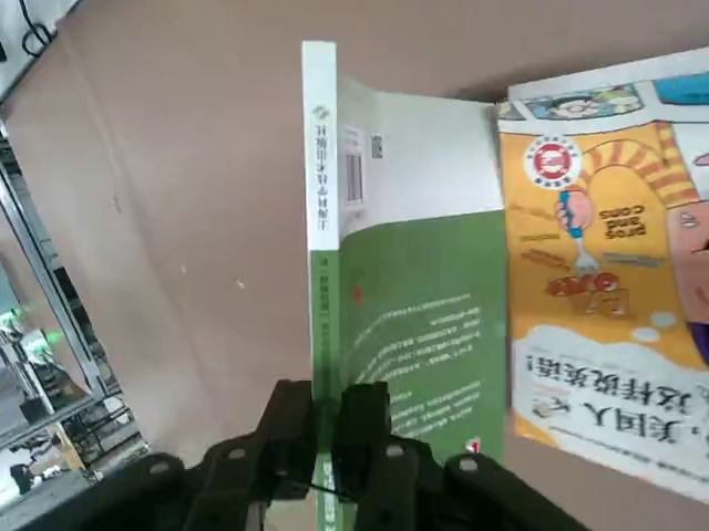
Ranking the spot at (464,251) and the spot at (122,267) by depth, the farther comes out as the spot at (122,267).
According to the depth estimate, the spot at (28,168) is 1210 millimetres from the camera.
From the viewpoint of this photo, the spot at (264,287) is 555 millimetres away.
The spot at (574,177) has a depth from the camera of 228 millimetres.
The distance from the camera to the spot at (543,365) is 284 millimetres.
